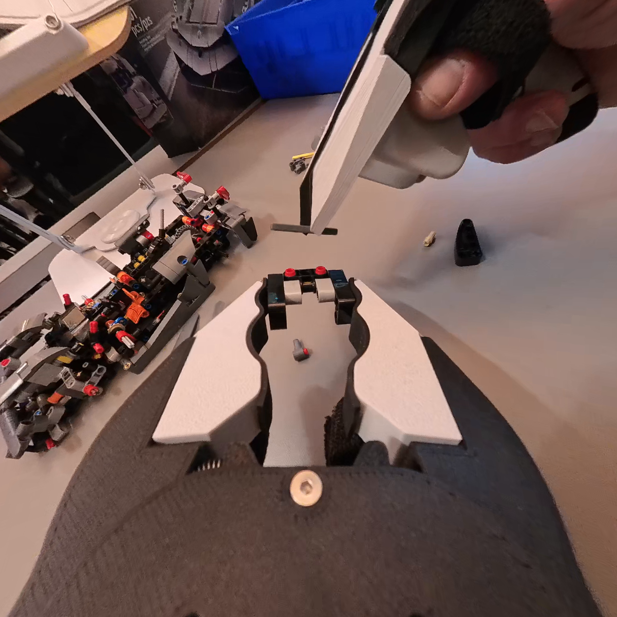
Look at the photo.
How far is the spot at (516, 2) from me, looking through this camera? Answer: It's 8.0 centimetres away.
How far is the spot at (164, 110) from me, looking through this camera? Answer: It's 39.8 centimetres away.
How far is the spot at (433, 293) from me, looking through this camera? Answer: It's 18.2 centimetres away.
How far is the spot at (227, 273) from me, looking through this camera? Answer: It's 25.9 centimetres away.
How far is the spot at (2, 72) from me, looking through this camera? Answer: It's 21.0 centimetres away.
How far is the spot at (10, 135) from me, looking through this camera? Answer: It's 72.4 centimetres away.
